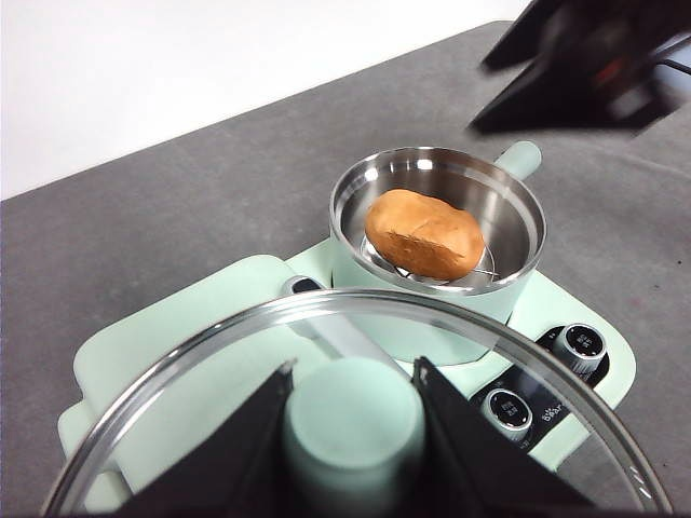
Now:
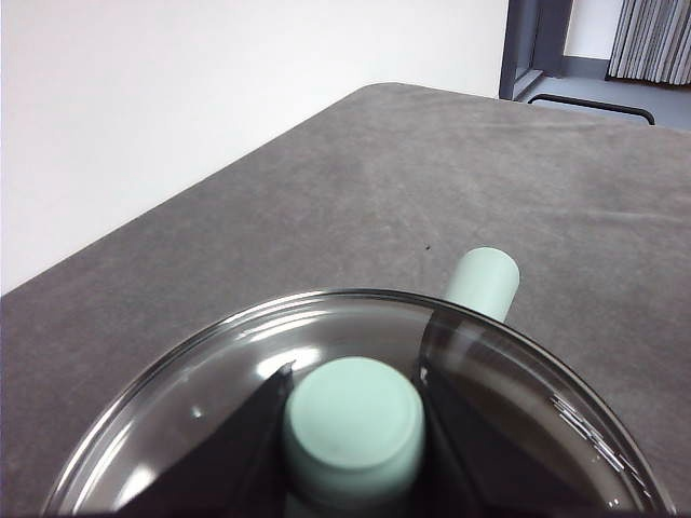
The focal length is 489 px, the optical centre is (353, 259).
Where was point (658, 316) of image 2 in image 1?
[638, 227]
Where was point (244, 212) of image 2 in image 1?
[383, 100]
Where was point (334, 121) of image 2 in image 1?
[462, 46]
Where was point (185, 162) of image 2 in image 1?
[349, 55]
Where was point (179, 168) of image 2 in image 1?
[345, 59]
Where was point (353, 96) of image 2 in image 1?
[483, 27]
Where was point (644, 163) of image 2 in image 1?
out of view
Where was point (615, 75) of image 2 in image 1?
out of view
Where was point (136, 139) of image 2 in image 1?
[325, 32]
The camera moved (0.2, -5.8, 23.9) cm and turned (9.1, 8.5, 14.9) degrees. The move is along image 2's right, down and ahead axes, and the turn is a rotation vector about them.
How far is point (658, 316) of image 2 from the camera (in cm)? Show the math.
Same point in image 1: (638, 227)
Lens distortion: small
With the camera's turn undone = (638, 227) rotated by (-9.1, -8.5, -14.9) degrees = (540, 246)
Parallax in x = 540 − 658 = -118 px
Pixels from centre = 540 − 353 = 187 px
Depth = (focal length × move right − pixels from centre × move ahead) / parallax = (489 × 0.2 − 187 × 23.9) / (-118) = (97.8 − 4469.3) / (-118) = -4371.5 / (-118) = 37.0 cm
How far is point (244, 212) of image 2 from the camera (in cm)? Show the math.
Same point in image 1: (383, 100)
Lens distortion: small
With the camera's turn undone = (383, 100) rotated by (-9.1, -8.5, -14.9) degrees = (280, 188)
Parallax in x = 280 − 244 = 36 px
Pixels from centre = 280 − 353 = -73 px
Depth = (focal length × move right − pixels from centre × move ahead) / parallax = (489 × 0.2 − (-73) × 23.9) / 36 = (97.8 − (-1744.7)) / 36 = 1842.5 / 36 = 51.2 cm
